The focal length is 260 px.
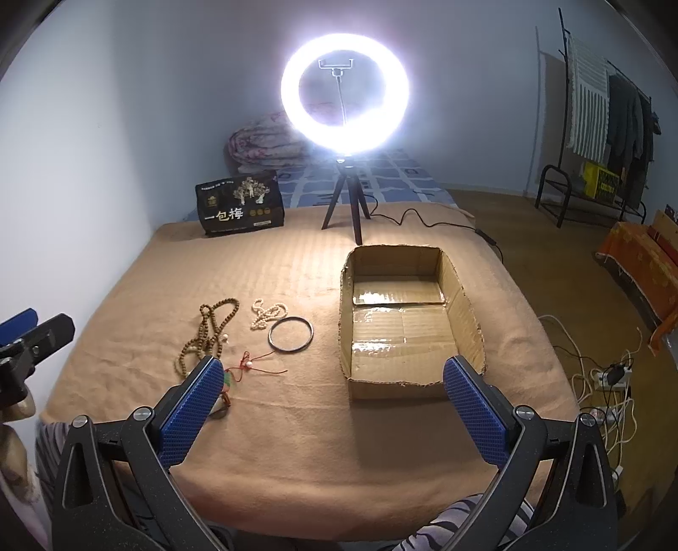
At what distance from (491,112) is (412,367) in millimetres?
1961

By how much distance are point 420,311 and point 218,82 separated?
4.745 feet

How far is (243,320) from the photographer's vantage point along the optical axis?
41.9 centimetres

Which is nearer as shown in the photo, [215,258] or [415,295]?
[415,295]

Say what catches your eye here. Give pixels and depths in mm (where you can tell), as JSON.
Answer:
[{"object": "open cardboard box", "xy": [406, 318], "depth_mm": 392}, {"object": "clothes rack", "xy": [601, 126]}]

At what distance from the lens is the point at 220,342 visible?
0.38 metres

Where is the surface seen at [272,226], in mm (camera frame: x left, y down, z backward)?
(165, -150, -679)

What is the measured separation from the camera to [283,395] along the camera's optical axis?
0.31 metres

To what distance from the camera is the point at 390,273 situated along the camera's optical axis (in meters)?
0.47

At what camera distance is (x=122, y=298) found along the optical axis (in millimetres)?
484

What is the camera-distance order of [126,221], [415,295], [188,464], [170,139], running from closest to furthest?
[188,464], [415,295], [126,221], [170,139]

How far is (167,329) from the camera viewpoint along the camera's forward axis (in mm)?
411

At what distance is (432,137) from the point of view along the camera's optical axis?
5.046 ft

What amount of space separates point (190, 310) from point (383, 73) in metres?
0.59

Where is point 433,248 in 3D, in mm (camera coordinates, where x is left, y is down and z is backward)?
(-174, -60, -433)

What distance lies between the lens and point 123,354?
0.36 m

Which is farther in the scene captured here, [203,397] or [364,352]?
[364,352]

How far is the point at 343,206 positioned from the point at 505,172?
66.93 inches
